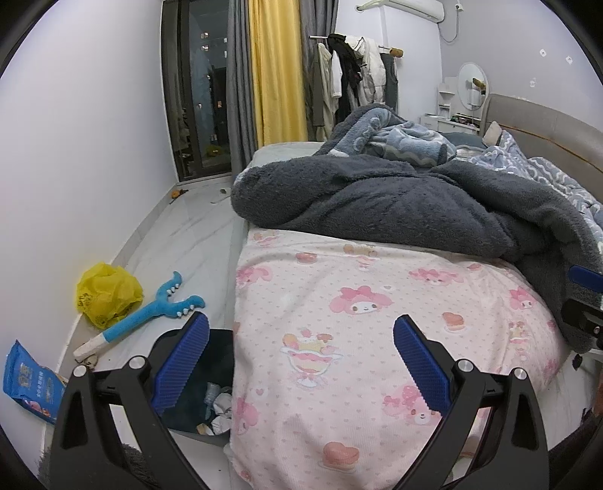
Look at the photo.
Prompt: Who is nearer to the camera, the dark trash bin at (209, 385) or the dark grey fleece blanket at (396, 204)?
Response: The dark grey fleece blanket is closer.

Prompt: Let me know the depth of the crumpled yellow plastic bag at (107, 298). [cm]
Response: I'd say 69.8 centimetres.

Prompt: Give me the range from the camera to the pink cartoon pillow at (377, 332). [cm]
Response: 21.8 centimetres or so.

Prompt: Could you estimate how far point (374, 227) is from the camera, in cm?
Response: Point (374, 227) sits about 35.5 centimetres away.

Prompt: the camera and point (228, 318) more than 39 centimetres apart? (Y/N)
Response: Y.

